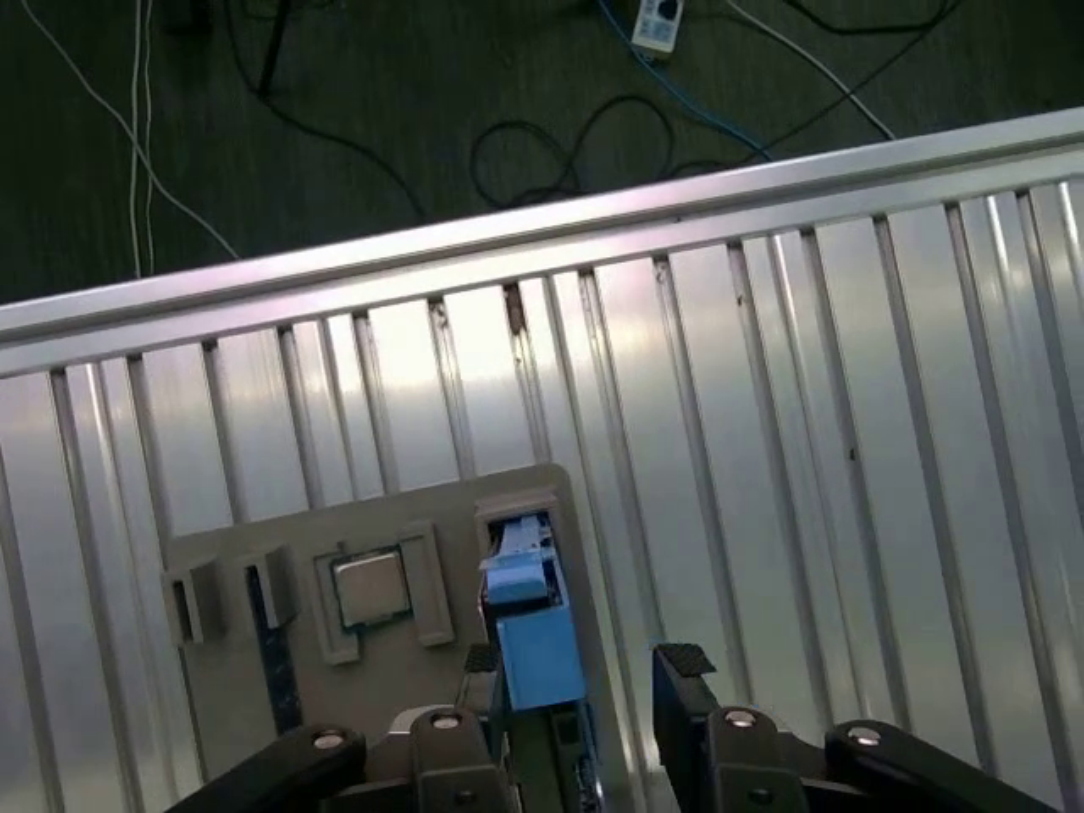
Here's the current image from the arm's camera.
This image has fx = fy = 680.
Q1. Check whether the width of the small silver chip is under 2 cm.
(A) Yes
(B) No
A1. (B) No

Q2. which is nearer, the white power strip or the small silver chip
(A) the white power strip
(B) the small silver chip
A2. (B) the small silver chip

